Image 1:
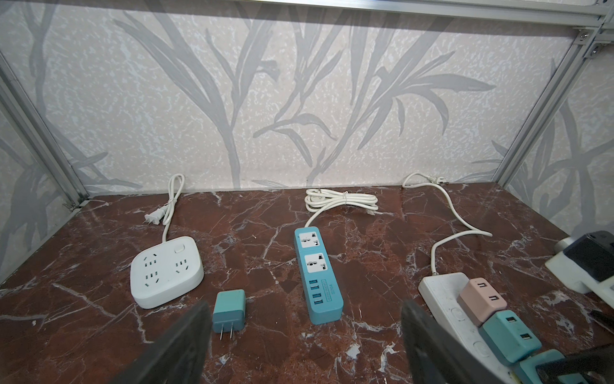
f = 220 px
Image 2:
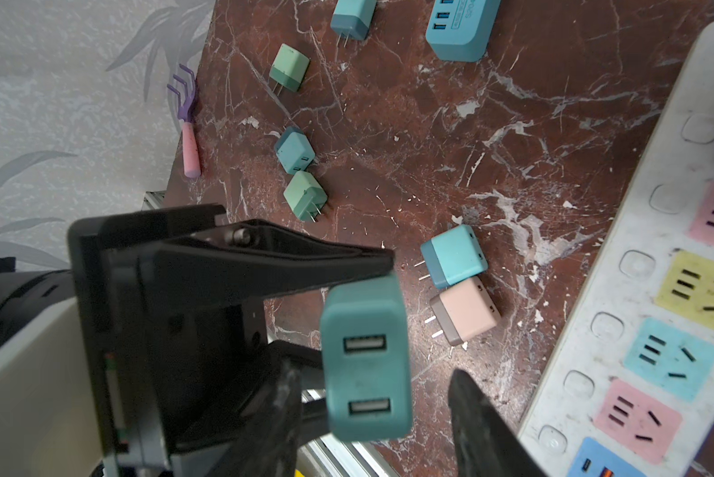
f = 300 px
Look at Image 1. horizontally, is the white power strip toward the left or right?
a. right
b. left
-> a
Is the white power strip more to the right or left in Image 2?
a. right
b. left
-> a
